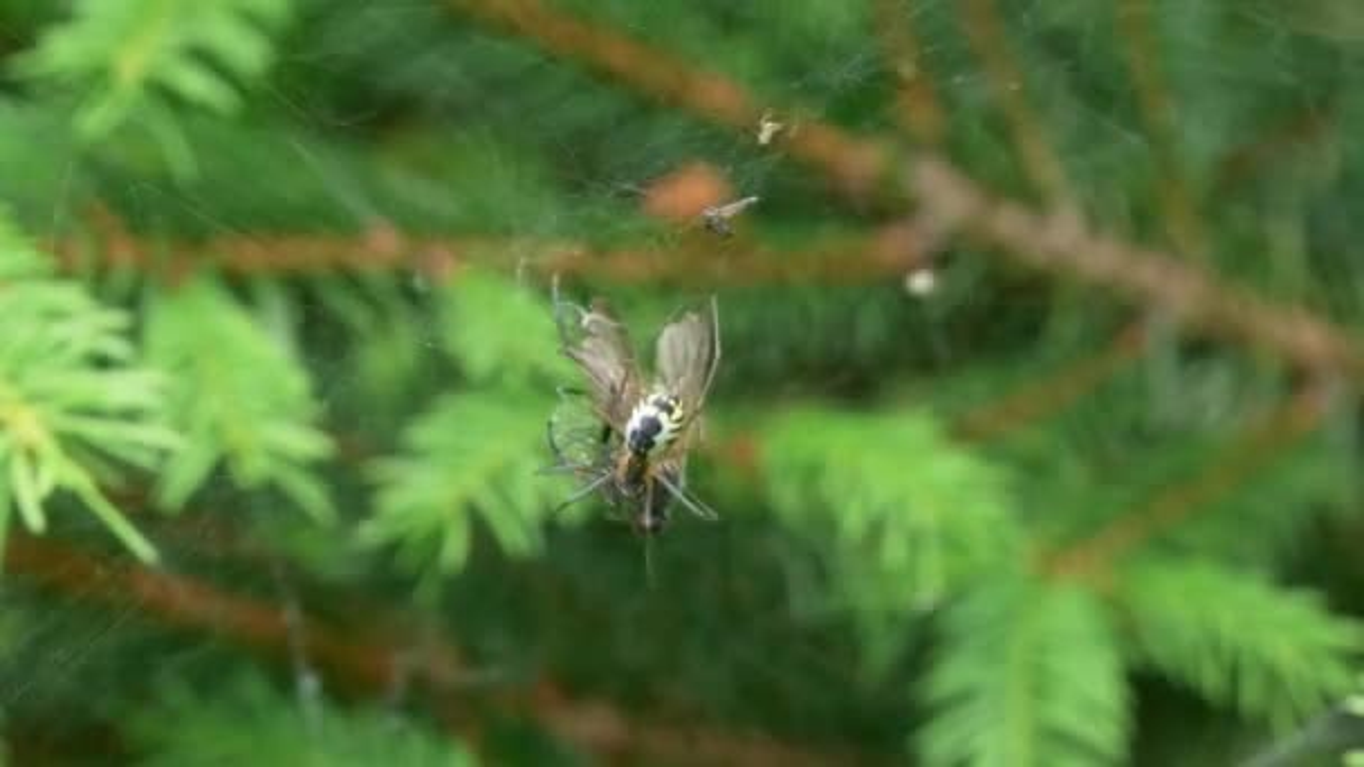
**What's the camera's distance to the dry brown branch located at (508,256) in centimeters? A rough figure will do. Tell me briefly.**
32 cm, roughly.

